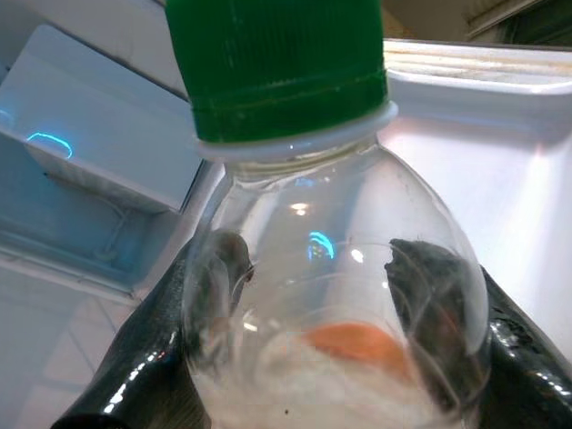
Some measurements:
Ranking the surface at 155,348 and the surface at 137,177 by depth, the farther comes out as the surface at 137,177.
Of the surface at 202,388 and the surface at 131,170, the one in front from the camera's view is the surface at 202,388.
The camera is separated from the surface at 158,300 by 6.8 cm.
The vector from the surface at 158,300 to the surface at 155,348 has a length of 1.0 cm.
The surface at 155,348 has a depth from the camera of 6.1 cm.
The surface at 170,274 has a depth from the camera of 7.4 cm.
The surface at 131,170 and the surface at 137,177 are 0.8 cm apart.
